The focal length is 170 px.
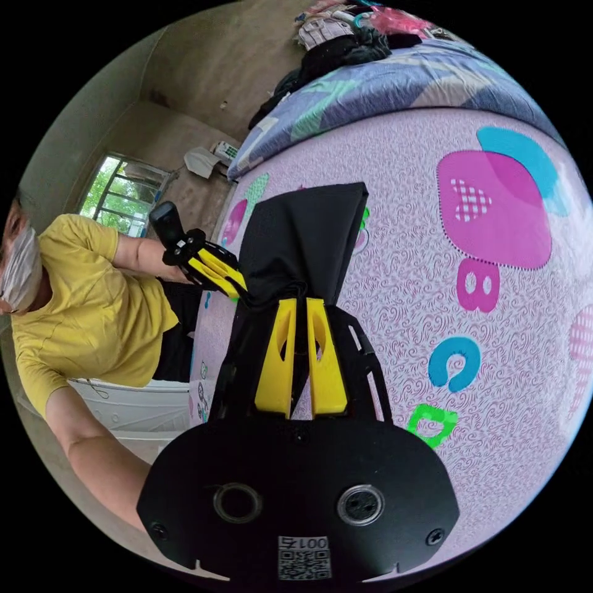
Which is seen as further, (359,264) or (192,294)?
(192,294)

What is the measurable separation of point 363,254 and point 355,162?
165mm

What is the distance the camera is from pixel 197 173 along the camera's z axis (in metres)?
1.801

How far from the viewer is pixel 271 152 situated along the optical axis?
379mm

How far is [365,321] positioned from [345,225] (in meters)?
0.116

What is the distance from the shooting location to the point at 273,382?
2.67 inches

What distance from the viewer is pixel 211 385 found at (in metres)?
0.426

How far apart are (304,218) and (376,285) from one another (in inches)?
5.28

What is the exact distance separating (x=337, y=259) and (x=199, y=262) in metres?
0.194

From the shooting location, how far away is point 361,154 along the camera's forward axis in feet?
0.670

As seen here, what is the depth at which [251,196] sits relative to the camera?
1.407 feet

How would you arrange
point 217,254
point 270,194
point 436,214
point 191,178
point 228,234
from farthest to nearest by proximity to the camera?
point 191,178 → point 228,234 → point 270,194 → point 217,254 → point 436,214

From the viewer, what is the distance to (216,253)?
0.805 feet

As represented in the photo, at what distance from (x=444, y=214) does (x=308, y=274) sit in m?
0.169

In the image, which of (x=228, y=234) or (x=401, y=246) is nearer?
(x=401, y=246)

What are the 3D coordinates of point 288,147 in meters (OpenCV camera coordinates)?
(-0.027, -0.408, 0.350)

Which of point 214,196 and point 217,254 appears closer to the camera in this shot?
point 217,254

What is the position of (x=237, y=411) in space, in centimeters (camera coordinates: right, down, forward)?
(-2.3, 4.1, 5.6)

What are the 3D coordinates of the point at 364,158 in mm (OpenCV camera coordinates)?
(100, -219, 200)

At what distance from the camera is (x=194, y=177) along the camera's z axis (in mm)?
1990

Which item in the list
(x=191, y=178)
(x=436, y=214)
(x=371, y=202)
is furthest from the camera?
(x=191, y=178)

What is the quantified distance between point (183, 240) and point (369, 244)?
0.278 m

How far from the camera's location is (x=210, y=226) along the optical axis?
2450 mm
